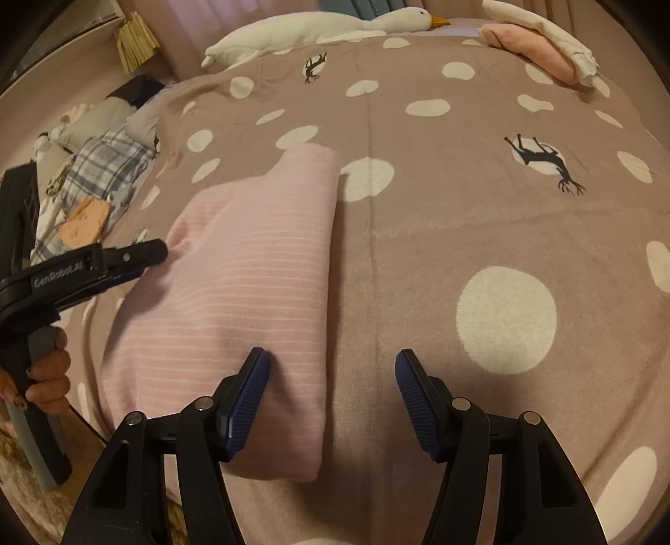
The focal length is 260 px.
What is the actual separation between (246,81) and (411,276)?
2.145 ft

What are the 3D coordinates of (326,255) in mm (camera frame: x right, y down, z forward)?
(-5, -20, 160)

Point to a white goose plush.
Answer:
(318, 29)

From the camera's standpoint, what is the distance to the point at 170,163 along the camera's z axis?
48.4 cm

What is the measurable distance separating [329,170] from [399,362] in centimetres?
15.9

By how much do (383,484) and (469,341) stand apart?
88 mm

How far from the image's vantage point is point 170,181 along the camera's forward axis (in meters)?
0.457

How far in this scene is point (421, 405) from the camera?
0.081m

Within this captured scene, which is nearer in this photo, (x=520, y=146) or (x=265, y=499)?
(x=265, y=499)

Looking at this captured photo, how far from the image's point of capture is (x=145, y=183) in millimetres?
588

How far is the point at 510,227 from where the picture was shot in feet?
0.497

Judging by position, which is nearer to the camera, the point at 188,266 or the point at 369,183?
the point at 188,266

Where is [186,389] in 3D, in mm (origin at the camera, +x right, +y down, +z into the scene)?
(-80, 55, 116)

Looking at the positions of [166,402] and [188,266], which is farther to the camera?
[188,266]

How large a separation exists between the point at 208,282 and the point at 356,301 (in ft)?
0.302

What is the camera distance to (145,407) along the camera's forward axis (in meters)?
0.114

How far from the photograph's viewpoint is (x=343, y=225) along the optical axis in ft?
0.651

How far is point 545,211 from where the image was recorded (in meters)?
0.147
